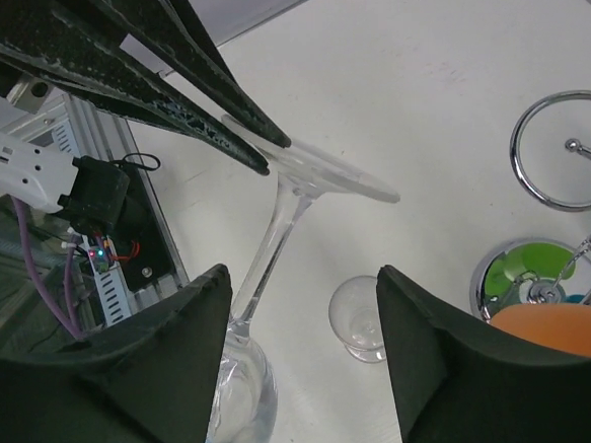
Depth estimate for point x=564, y=34, please.
A: 557 mm
B: 977 mm
Answer: A
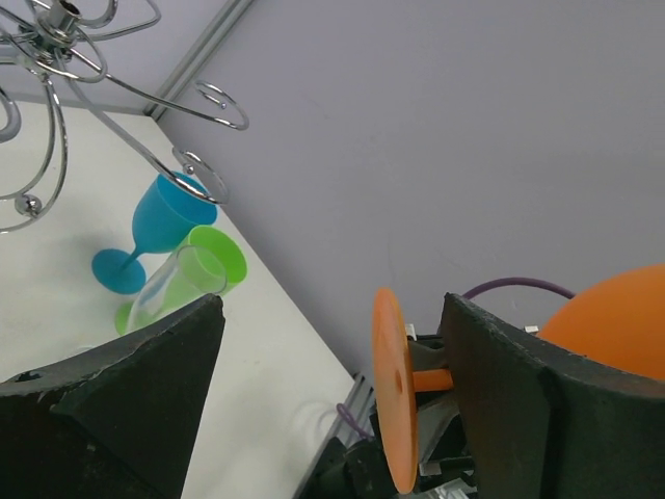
Depth estimate for point x=440, y=126, please.
A: 2371 mm
B: 4404 mm
C: 687 mm
D: 1276 mm
Answer: C
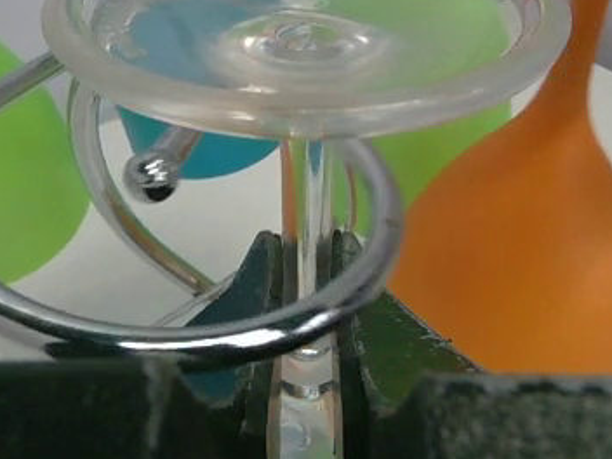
Depth estimate for point x=115, y=249, please.
A: 243 mm
B: 117 mm
C: 505 mm
D: 56 mm
Answer: C
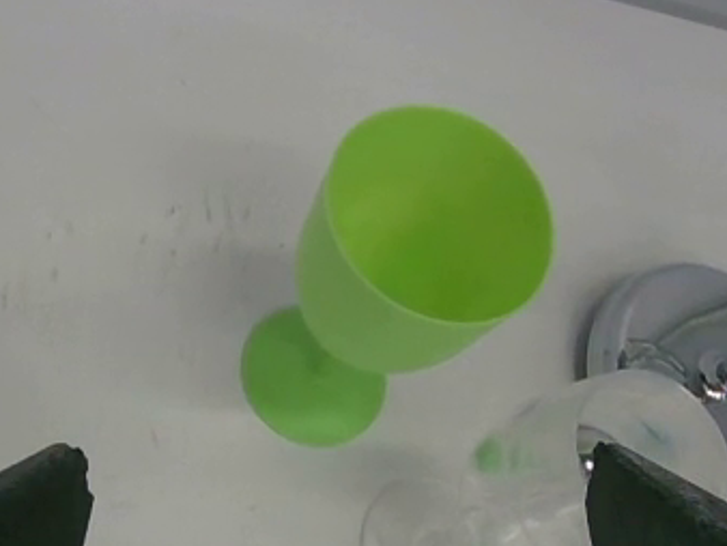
Depth estimate for point x=371, y=108, please.
A: 276 mm
B: 514 mm
Answer: B
